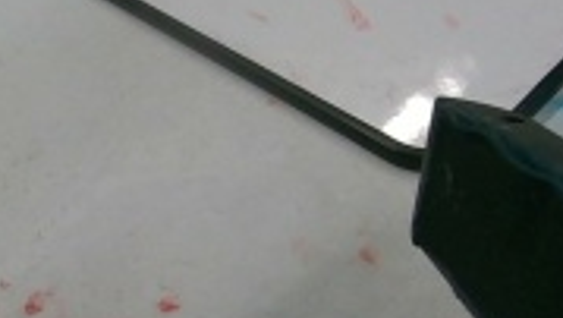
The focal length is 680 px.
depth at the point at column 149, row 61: 0.20 m
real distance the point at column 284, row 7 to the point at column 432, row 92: 0.05 m
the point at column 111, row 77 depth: 0.20 m
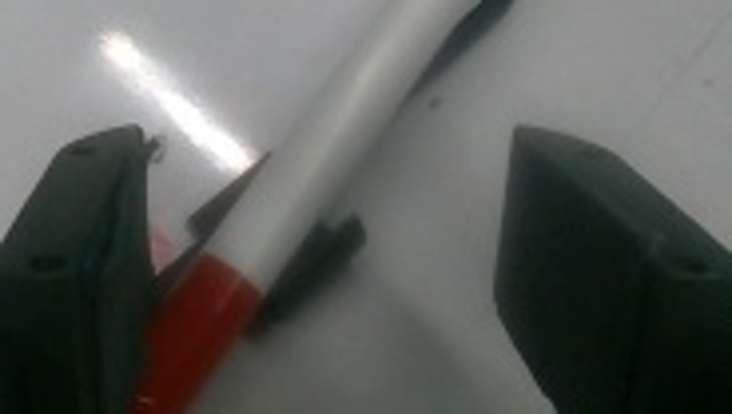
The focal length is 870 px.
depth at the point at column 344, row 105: 0.13 m
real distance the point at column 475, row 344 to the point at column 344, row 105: 0.04 m
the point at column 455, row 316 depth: 0.12 m
